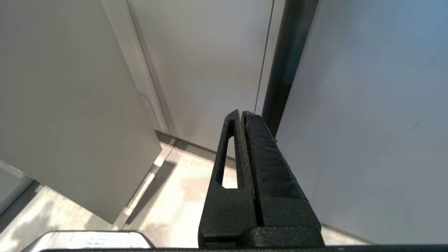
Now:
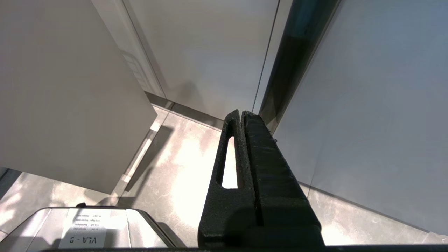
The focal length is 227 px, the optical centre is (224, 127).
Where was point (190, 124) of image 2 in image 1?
[191, 159]
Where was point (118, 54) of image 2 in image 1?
[135, 92]
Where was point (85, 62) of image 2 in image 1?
[110, 95]
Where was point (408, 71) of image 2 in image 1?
[363, 95]
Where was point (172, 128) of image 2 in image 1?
[174, 163]
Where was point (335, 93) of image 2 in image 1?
[314, 117]
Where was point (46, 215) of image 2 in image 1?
[52, 237]
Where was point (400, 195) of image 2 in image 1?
[390, 219]
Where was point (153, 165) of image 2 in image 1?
[155, 198]
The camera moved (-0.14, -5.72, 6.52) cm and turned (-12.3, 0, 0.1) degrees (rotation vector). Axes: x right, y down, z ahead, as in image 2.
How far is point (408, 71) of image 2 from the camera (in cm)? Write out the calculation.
In image 1: (363, 95)
Lens distortion: small
With the camera's turn undone = (363, 95) rotated by (12.3, 0, -0.1) degrees = (371, 43)
Shift in x = 371 - 408 = -37 px
Pixels from centre = 371 - 224 = 147 px
Depth = (focal length * move right - pixels from centre * move ahead) / shift = (227 * (-0.14) - 147 * 6.52) / (-37) = (-31.78 - 958.44) / (-37) = -990.22 / (-37) = 26.8 cm
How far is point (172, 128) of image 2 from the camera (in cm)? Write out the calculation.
In image 1: (174, 163)
Lens distortion: small
With the camera's turn undone = (174, 163) rotated by (12.3, 0, -0.1) degrees = (175, 114)
Shift in y = 114 - 128 = -14 px
Pixels from centre = 114 - 127 = -13 px
Depth = (focal length * move down - pixels from centre * move ahead) / shift = (227 * (-5.72) - (-13) * 6.52) / (-14) = (-1298.44 - (-84.76)) / (-14) = -1213.68 / (-14) = 86.7 cm
